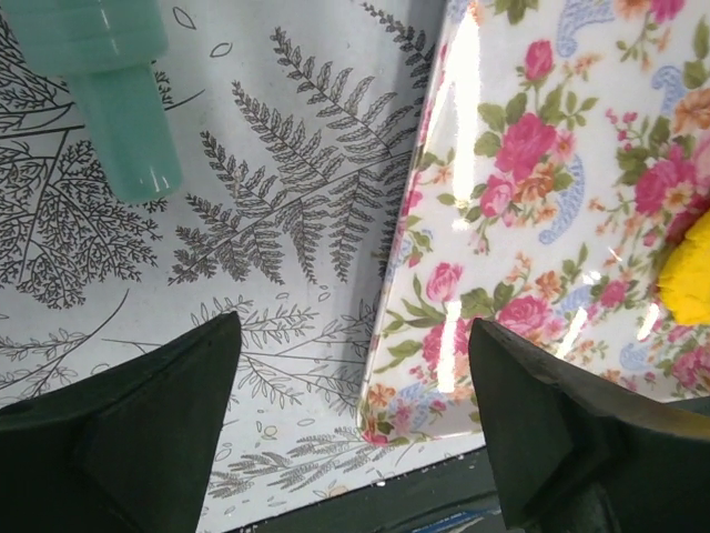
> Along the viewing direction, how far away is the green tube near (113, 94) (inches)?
4.4 in
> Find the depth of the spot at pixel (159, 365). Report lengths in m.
0.099 m
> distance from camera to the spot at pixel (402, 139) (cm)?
17.0 cm
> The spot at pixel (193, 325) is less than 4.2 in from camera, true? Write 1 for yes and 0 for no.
0
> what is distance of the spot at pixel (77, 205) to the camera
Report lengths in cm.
14.6 cm
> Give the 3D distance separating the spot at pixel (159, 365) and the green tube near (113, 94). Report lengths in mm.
65 mm
